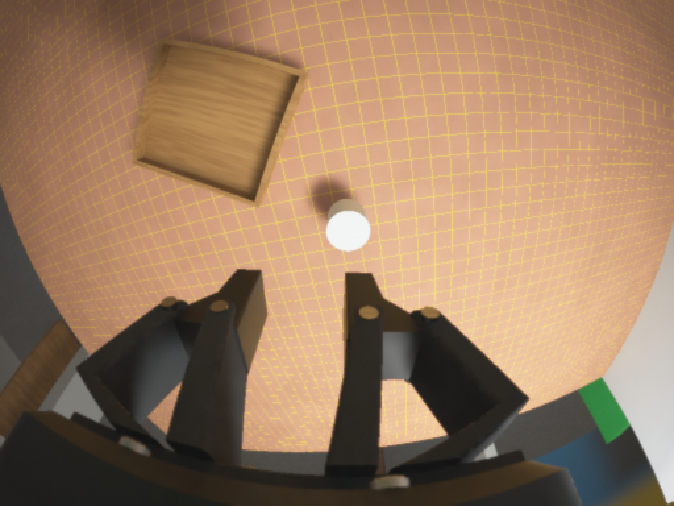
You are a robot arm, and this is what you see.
Question: Looking at this frame, should the TCP go left to align with the cap? (yes/no)
Answer: no

Question: Looking at this frame, should the TCP go left to align with the tray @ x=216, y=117? (yes/no)
Answer: yes

Question: Looking at this frame, should the TCP go left to align with pixel x=460, y=137? (yes/no)
Answer: no

Question: Looking at this frame, should the TCP go left to align with pixel x=221, y=125? (yes/no)
Answer: yes

Question: Looking at this frame, should the TCP go left to align with pixel x=36, y=171? (yes/no)
Answer: yes

Question: The tray — how far ahead of the fingertips along the approach axis?
Answer: 0.142 metres

Question: What is the remaining forward travel for the fingers to reach pixel x=221, y=125?
Answer: 0.142 metres

